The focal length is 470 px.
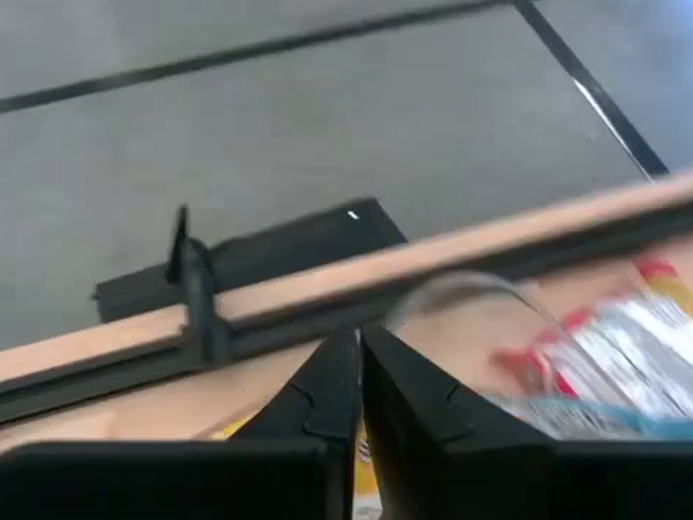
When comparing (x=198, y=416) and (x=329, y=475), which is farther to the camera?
(x=198, y=416)

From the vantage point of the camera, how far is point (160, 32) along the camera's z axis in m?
1.799

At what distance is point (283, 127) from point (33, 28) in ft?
3.919

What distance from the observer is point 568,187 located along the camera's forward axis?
144.2cm

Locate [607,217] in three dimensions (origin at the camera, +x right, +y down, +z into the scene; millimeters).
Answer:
(163, -27, 301)

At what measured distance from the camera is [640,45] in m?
1.801

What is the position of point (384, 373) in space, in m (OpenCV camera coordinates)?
(0.006, 0.020, 0.081)

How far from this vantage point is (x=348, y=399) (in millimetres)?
69

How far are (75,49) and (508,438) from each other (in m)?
2.165

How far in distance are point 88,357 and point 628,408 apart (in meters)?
0.276

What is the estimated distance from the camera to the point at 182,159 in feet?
4.820

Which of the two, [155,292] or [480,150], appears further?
[480,150]

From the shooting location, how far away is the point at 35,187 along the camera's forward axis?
1407 mm

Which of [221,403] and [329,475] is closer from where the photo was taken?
[329,475]

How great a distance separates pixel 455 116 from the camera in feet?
5.216

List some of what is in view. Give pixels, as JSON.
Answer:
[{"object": "yellow packet", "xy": [360, 460]}]

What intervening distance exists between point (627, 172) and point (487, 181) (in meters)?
0.437

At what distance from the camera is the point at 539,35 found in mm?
1824
